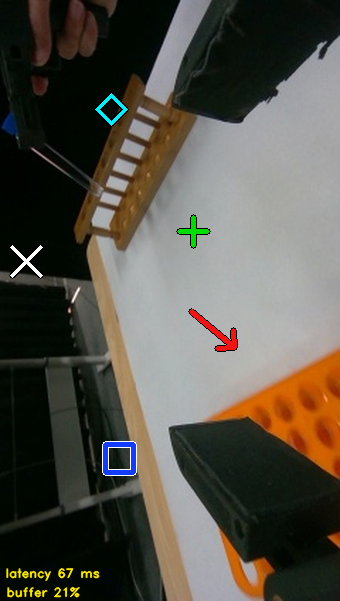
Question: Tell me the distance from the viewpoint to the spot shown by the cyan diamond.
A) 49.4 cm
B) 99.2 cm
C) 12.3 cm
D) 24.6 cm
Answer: B

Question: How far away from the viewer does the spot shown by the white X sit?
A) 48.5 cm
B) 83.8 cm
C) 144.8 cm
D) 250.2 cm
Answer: C

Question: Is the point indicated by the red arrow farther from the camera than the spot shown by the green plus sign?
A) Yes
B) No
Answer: B

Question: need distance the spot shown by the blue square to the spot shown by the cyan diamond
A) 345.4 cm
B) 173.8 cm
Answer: B

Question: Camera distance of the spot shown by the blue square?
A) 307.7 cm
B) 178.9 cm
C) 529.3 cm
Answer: B

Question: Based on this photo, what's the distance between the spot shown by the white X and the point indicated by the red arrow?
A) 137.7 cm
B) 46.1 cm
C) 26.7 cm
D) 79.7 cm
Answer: A

